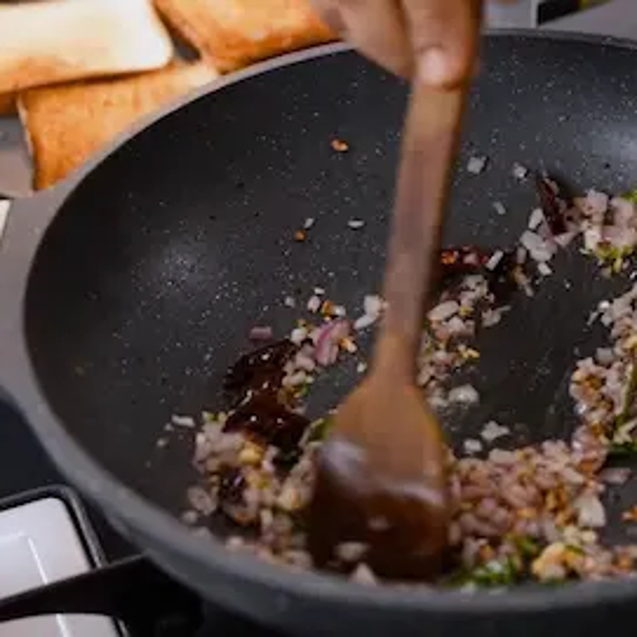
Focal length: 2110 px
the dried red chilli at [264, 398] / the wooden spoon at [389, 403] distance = 9.1 centimeters
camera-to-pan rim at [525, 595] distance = 60.7 centimeters
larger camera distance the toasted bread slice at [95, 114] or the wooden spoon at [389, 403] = The toasted bread slice
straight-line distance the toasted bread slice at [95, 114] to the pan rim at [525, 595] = 42.7 centimeters
